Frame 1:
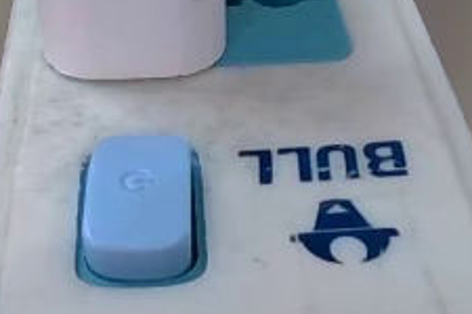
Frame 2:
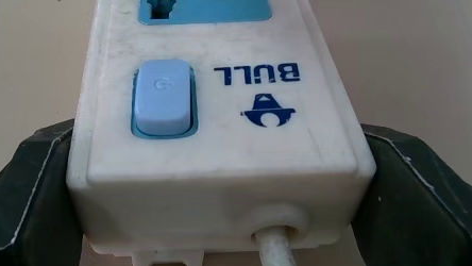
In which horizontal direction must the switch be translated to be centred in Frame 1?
Right.

